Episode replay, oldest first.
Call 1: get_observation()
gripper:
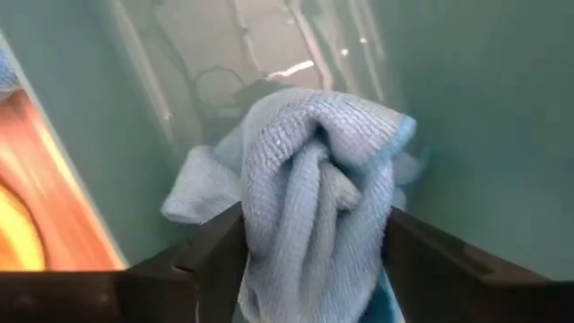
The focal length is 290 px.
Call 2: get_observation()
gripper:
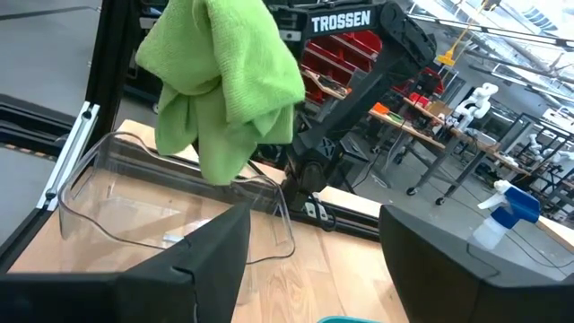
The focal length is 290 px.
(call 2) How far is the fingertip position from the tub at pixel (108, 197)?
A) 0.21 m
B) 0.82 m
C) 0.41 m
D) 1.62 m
C)
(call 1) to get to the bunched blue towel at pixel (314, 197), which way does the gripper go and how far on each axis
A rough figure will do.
left: 0.00 m, then up: 0.02 m, then back: 0.02 m
